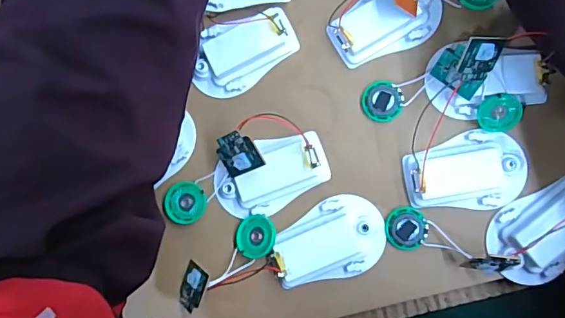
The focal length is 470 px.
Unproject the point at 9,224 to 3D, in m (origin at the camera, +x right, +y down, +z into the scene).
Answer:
(-0.102, 0.024, 0.192)

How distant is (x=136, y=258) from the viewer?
249 millimetres

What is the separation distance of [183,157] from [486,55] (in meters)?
0.215

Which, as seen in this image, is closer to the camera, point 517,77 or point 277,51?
point 517,77

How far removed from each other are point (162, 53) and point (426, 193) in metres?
0.183

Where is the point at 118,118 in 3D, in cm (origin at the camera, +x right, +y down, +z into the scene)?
(-7.8, -2.0, 23.6)

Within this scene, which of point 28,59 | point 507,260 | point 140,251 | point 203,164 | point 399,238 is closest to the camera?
point 28,59

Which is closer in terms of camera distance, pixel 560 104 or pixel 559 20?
pixel 559 20

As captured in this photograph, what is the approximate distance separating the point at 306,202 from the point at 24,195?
178mm

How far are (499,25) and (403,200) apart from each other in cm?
14.1

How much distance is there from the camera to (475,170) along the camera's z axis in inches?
11.72

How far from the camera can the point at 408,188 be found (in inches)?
12.31

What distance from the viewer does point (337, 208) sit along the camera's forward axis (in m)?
0.320

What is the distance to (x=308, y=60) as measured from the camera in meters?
0.332

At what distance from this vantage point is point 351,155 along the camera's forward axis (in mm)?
326

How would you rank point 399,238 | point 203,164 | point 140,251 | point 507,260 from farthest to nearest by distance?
point 203,164, point 399,238, point 507,260, point 140,251

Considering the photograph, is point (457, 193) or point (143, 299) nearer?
point (457, 193)

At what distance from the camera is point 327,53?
328 millimetres

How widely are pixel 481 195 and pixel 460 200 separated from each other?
0.014m

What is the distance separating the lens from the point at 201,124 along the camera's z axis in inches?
13.62

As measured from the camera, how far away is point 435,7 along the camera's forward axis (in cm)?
31.2

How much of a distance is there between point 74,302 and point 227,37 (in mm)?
191

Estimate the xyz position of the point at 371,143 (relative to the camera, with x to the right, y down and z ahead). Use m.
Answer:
(0.063, -0.011, 0.322)
